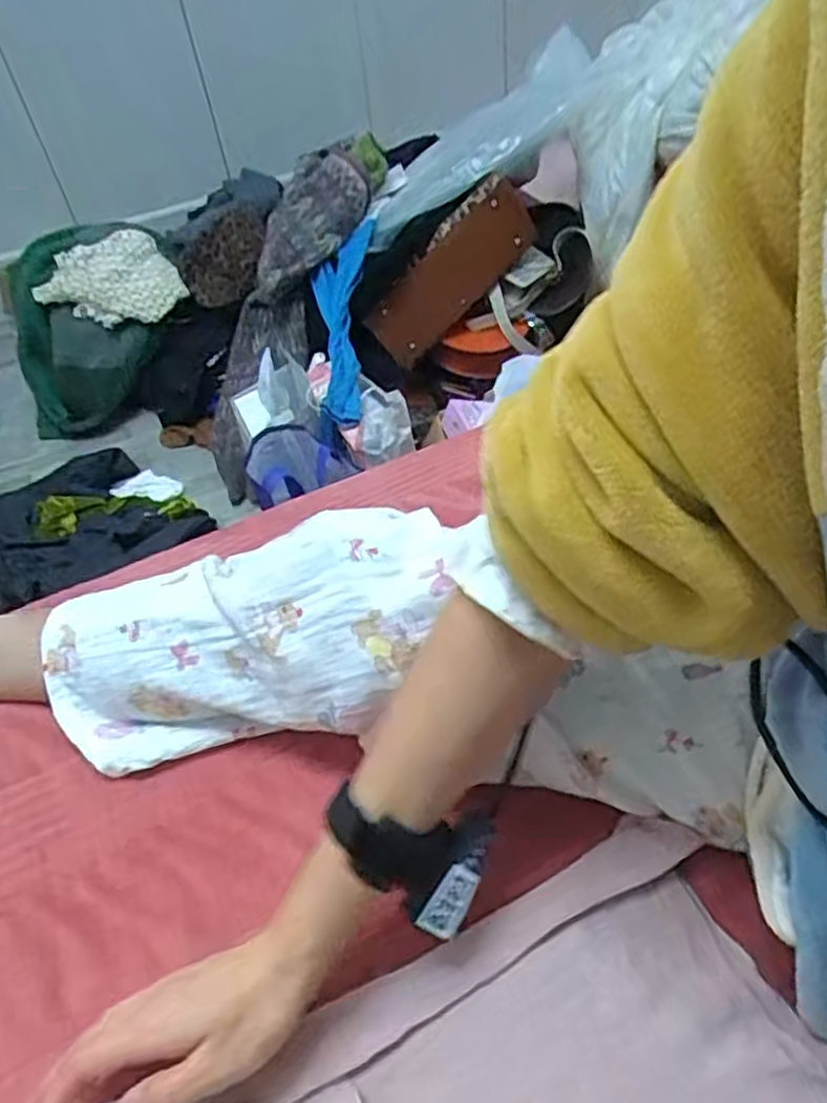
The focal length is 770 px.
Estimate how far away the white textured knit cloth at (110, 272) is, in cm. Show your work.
Opposite edges: (31, 291), (189, 291)
True span: about 31.3 cm
Apparent span = 189 - 31 = 158 px
Distance from the camera = focal length * true span / apparent span = 770 * 31.3 / 158 = 152.5 cm
